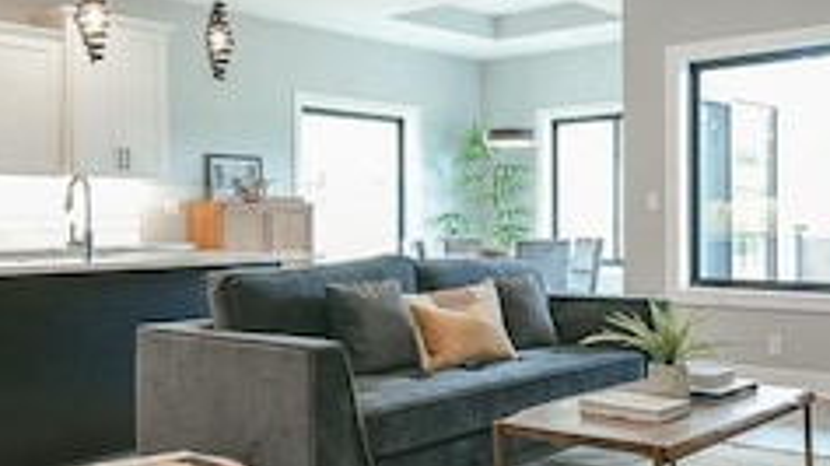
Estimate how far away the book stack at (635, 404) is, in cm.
311.3
